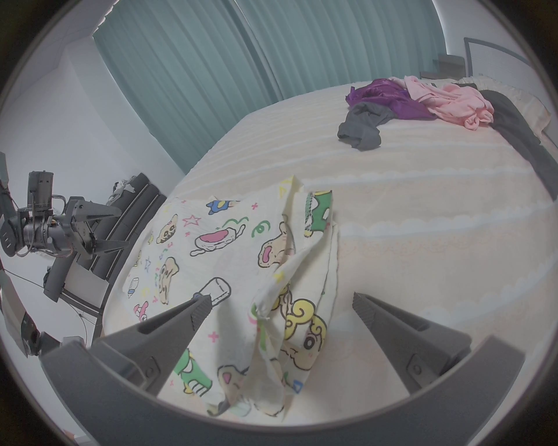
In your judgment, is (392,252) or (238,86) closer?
(392,252)

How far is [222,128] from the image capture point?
1419 mm

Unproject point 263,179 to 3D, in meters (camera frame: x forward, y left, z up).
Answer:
(0.248, 0.026, 0.074)

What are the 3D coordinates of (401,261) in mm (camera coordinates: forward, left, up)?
(96, -97, -30)

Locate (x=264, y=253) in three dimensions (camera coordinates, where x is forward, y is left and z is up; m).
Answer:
(0.122, 0.012, -0.024)

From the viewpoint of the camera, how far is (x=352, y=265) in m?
0.112

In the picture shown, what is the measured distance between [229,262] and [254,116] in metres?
0.999

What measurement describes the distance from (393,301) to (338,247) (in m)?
0.062

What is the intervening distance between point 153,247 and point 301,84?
1.519 meters

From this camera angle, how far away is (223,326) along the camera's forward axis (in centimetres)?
9.0

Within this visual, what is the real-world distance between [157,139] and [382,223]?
7.788 ft

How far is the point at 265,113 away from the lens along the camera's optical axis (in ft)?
2.446

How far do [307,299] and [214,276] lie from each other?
7.6 centimetres

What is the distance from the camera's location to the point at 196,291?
0.106 m

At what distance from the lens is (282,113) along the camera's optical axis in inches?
22.45

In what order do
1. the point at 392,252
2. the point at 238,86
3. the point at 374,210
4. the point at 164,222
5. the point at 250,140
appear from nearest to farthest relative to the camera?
the point at 392,252 → the point at 374,210 → the point at 164,222 → the point at 250,140 → the point at 238,86

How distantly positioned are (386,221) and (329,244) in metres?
0.061

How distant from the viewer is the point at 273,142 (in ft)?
1.150

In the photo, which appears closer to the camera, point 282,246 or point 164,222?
point 282,246

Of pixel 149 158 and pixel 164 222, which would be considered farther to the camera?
pixel 149 158

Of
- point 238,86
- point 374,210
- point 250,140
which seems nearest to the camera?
point 374,210

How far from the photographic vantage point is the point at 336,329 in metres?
0.087

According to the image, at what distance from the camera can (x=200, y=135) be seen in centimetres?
148.6
